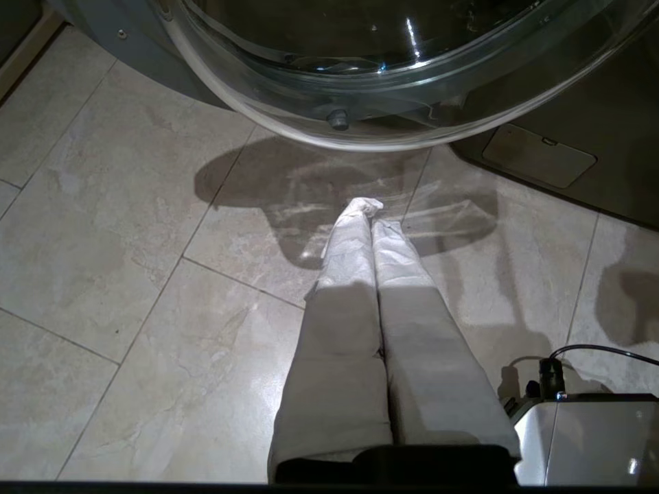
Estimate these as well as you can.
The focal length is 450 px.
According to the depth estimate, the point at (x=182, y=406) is 738 millimetres from the camera.
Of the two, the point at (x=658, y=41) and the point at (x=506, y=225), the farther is the point at (x=506, y=225).
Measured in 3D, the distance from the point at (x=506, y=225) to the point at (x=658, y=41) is 381 millimetres.
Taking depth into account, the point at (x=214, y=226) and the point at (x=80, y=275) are 257 millimetres apart.
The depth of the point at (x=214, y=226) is 846 millimetres.
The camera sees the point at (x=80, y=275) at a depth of 813 millimetres.
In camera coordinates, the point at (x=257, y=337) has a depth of 777 millimetres.
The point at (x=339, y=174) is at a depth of 883 millimetres.
